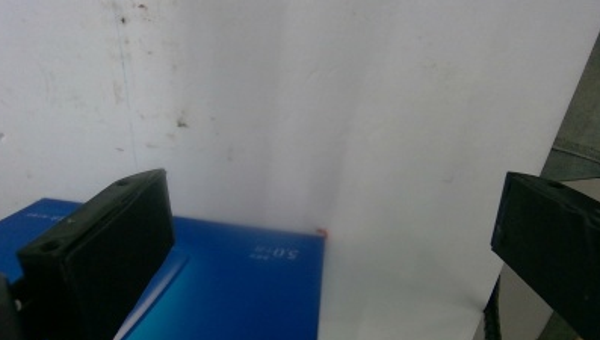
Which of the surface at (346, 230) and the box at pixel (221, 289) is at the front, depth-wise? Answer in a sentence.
Comparing the surface at (346, 230) with the box at pixel (221, 289), the nearer to the camera is the box at pixel (221, 289).
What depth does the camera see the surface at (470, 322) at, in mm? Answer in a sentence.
The surface at (470, 322) lies at roughly 282 mm from the camera.
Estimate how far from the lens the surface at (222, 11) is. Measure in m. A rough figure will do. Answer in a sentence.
Looking through the camera, the surface at (222, 11) is about 0.21 m away.
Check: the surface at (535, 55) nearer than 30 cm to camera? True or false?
true
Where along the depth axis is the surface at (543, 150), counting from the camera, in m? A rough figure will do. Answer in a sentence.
The depth of the surface at (543, 150) is 0.22 m.
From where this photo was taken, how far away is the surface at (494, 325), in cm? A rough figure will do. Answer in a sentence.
Relative to the camera, the surface at (494, 325) sits at a depth of 28 cm.
